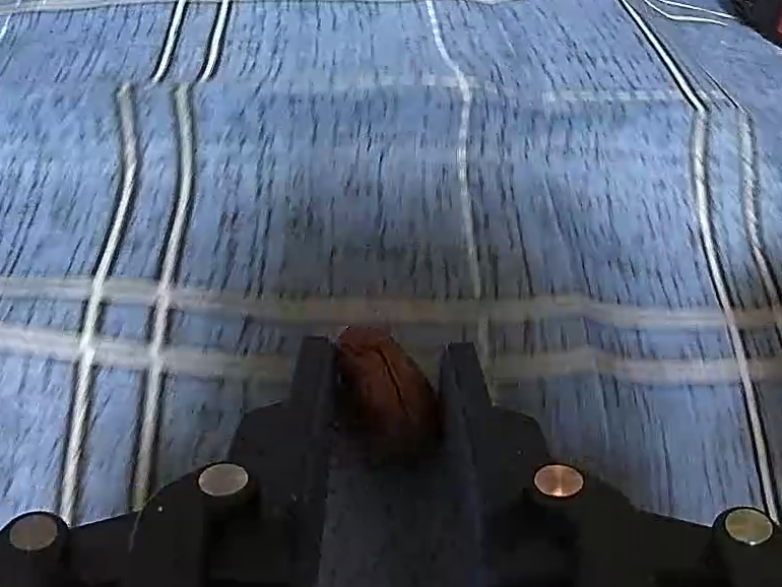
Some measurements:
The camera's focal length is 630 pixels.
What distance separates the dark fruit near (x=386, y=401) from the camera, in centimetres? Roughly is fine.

It's roughly 11 centimetres from the lens.

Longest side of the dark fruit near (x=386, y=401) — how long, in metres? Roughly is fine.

It's about 0.03 metres long.

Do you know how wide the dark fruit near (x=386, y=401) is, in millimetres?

16 millimetres or so.

